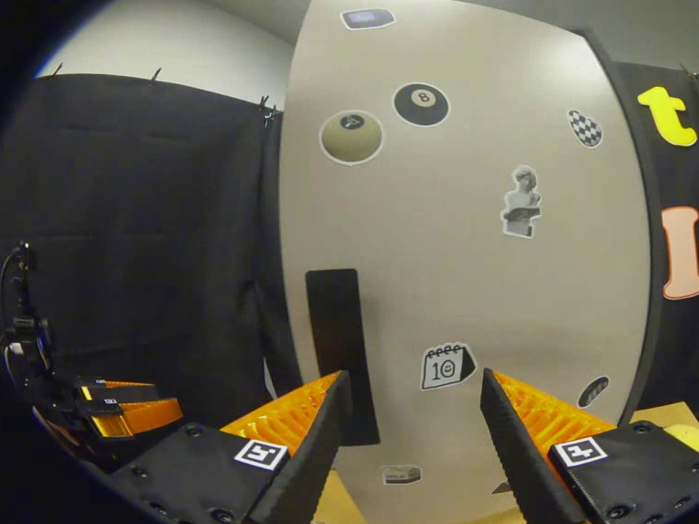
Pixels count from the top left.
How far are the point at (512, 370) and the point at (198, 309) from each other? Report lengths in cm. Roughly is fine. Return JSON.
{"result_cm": 87}
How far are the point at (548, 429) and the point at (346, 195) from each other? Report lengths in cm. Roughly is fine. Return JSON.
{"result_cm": 17}
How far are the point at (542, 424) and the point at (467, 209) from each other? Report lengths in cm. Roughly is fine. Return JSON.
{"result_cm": 15}
